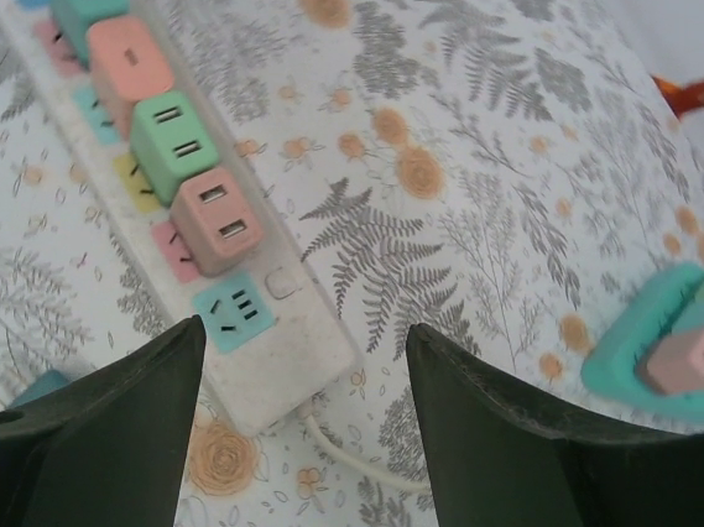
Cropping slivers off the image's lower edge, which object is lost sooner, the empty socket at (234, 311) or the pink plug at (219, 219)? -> The empty socket
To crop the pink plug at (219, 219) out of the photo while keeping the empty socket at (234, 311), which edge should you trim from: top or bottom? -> Top
